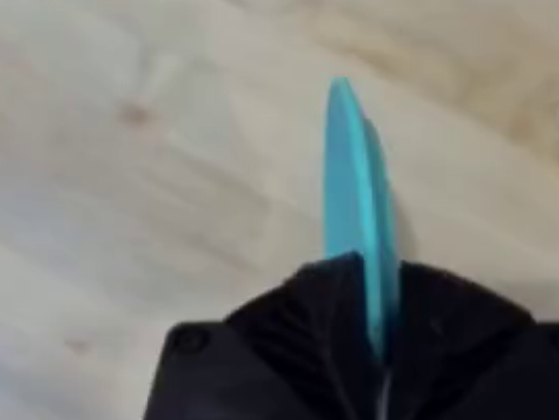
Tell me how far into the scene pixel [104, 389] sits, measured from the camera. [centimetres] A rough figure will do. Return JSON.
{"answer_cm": 43}
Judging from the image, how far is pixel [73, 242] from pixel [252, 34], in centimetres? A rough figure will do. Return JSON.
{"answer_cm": 15}
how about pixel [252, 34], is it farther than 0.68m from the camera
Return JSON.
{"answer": false}
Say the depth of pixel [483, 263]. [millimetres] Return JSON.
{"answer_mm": 428}
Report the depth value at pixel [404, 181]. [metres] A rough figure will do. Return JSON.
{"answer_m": 0.43}
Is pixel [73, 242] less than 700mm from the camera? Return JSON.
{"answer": true}
